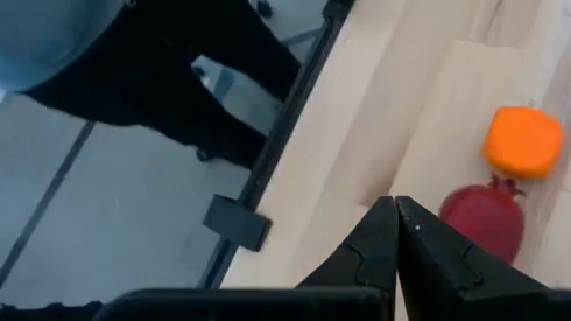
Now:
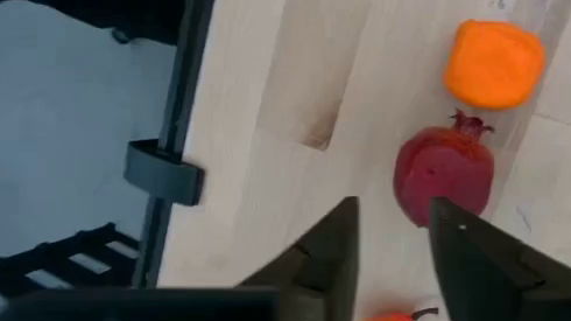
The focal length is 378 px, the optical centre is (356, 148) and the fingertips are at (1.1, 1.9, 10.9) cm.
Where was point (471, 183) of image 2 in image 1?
[503, 226]
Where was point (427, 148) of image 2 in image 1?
[466, 196]
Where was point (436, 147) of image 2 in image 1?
[473, 195]
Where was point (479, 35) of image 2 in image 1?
[512, 115]
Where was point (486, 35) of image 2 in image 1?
[518, 116]
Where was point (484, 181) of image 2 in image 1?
[515, 226]
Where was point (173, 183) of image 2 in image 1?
[243, 228]
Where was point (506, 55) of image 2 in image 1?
[534, 130]
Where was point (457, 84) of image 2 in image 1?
[494, 152]
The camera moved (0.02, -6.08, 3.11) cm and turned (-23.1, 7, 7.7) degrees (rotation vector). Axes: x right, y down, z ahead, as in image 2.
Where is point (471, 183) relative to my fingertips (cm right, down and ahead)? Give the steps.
Match in image 1: (503, 226)
Lens distortion: small
Without the rotation = (503, 226) rotated by (23.1, -7, -7.7) degrees = (451, 55)
Parallax in y = 55 - 183 = -128 px
Pixels from centre = 55 - 148 = -93 px
Depth = (focal length * move down - pixels from centre * move ahead) / parallax = (378 * (-6.08) - (-93) * 3.11) / (-128) = (-2298.24 - (-289.23)) / (-128) = -2009.01 / (-128) = 15.7 cm
Right of the camera = (x - centre x) * depth / focal length = (471 - 356) * 15.7 / 378 = 4.8 cm
Down from the camera = (y - centre y) * depth / focal length = (183 - 148) * 15.7 / 378 = 1.5 cm
Offset = (right, down, depth) - fingertips = (4.8, 1.5, 15.7) - (1.1, 1.9, 10.9) = (3.7, -0.4, 4.8) cm
Between the fingers? no
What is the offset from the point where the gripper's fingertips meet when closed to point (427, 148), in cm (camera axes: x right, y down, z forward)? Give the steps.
Match in image 1: (466, 196)
Lens distortion: small
Without the rotation = (466, 196) rotated by (23.1, -7, -7.7) degrees = (415, 29)
Parallax in y = 29 - 148 = -119 px
Pixels from centre = 29 - 148 = -119 px
Depth = (focal length * move down - pixels from centre * move ahead) / parallax = (378 * (-6.08) - (-119) * 3.11) / (-119) = (-2298.24 - (-370.09)) / (-119) = -1928.15 / (-119) = 16.2 cm
Right of the camera = (x - centre x) * depth / focal length = (427 - 356) * 16.2 / 378 = 3.0 cm
Down from the camera = (y - centre y) * depth / focal length = (148 - 148) * 16.2 / 378 = 0.0 cm
Offset = (right, down, depth) - fingertips = (3.0, 0.0, 16.2) - (1.1, 1.9, 10.9) = (1.9, -1.9, 5.3) cm
Between the fingers? no
